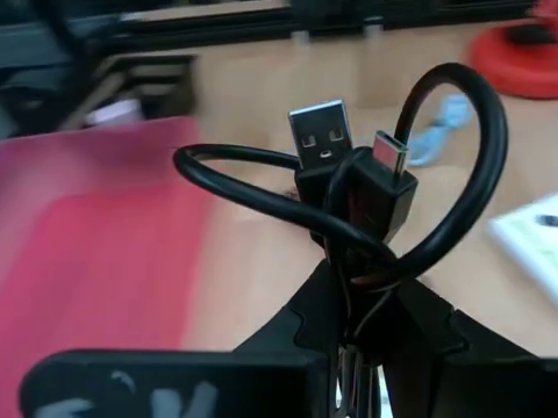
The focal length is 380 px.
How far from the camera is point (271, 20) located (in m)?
0.596

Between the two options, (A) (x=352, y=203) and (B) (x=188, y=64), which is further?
(B) (x=188, y=64)

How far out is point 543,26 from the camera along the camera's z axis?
386 millimetres

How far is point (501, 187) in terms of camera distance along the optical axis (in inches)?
12.32

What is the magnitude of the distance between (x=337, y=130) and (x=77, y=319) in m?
0.282

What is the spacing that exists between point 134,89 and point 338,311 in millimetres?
493

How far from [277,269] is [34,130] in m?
0.360

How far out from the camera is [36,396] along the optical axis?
3.9 centimetres

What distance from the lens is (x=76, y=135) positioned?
0.357 m

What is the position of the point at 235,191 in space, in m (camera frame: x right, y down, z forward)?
(-0.009, -0.004, 0.078)

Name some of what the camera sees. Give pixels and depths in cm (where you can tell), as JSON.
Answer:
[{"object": "coiled black USB cable", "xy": [496, 143]}, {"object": "pink bin", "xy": [76, 256], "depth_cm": 34.1}]

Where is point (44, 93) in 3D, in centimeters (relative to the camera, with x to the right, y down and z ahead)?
(-29.6, -14.7, 50.5)

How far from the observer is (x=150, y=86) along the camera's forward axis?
0.491 meters

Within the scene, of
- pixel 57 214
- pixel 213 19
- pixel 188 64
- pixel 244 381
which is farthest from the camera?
pixel 213 19

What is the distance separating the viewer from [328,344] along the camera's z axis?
62 millimetres

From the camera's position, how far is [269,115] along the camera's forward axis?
447mm

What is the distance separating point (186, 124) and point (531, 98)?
366 mm

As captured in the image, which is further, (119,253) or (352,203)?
(119,253)
